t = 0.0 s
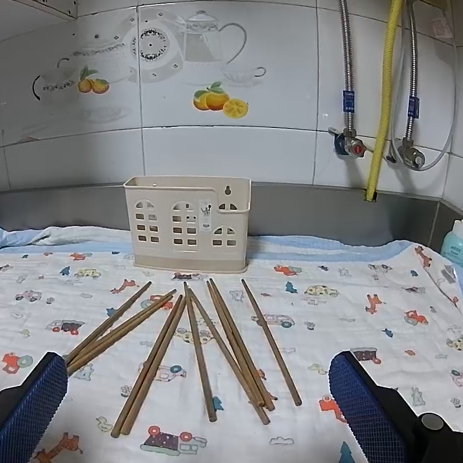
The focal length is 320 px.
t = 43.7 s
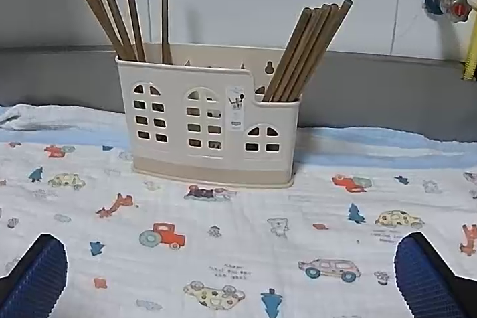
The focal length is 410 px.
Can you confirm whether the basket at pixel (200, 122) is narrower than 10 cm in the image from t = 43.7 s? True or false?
false

